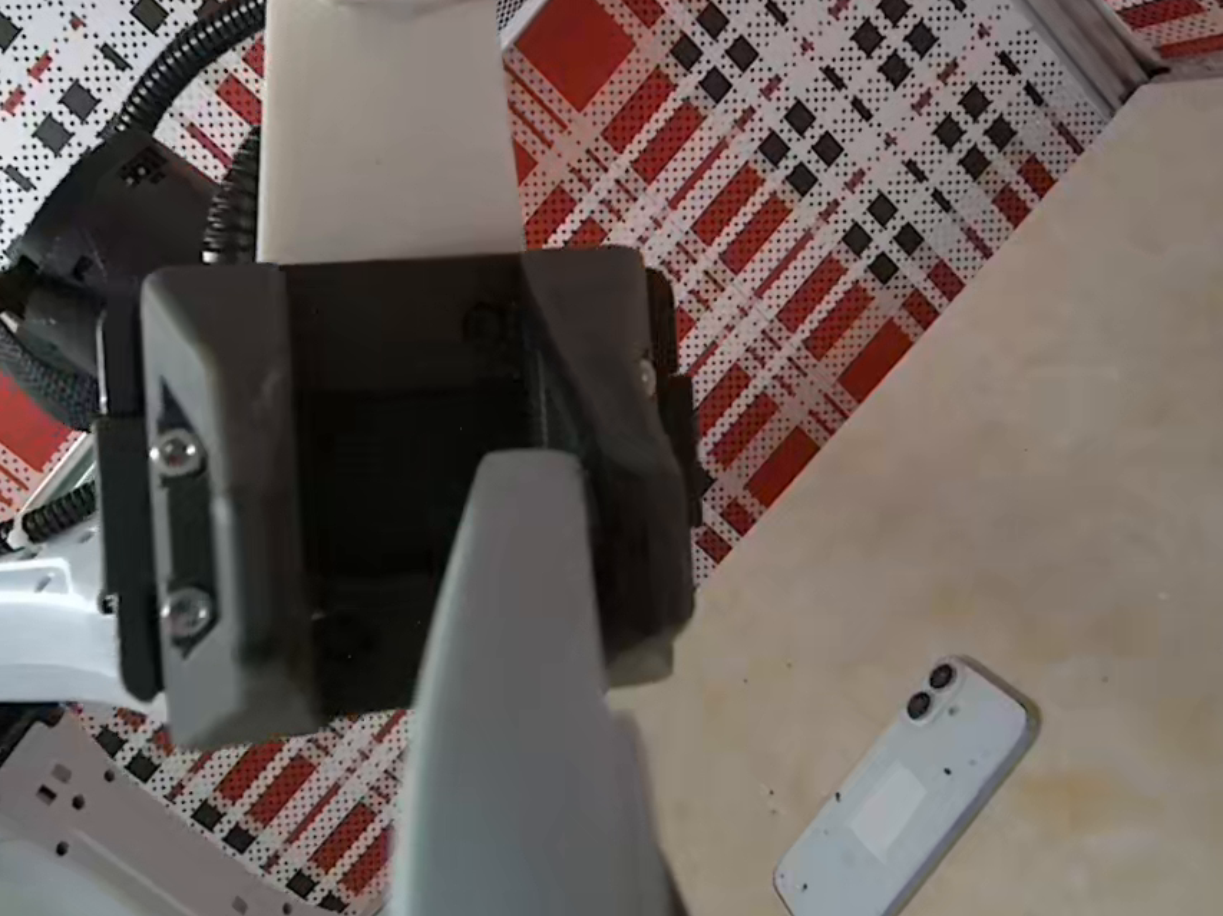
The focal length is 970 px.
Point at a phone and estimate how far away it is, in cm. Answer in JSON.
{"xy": [954, 744], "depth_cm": 46.5}
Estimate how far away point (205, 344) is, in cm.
12.1
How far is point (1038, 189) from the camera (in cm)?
81.1
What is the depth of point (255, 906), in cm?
46.3
